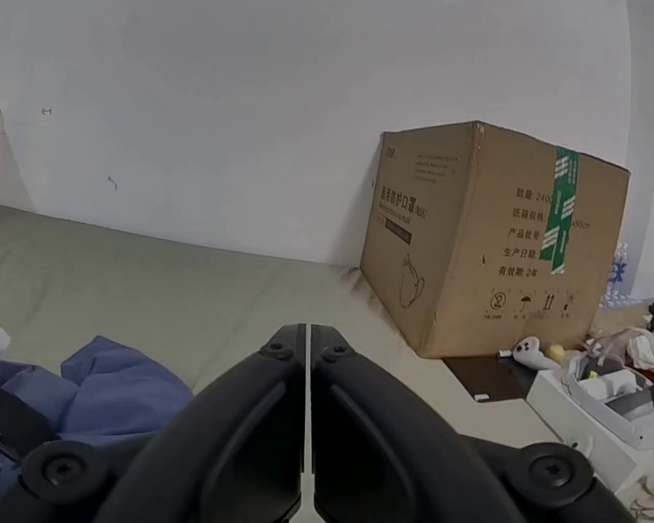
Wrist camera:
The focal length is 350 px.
### hey which is further back, the spot at (331, 2) or the spot at (443, 381)
the spot at (331, 2)

### The spot at (601, 177) and the spot at (68, 220): how much farther off is the second one?
approx. 37.3 cm

### Depth of the spot at (89, 171) from the viewer?
approx. 103.4 cm

### How far away does the spot at (354, 130) sit from the point where this was shot?
approx. 113.8 cm

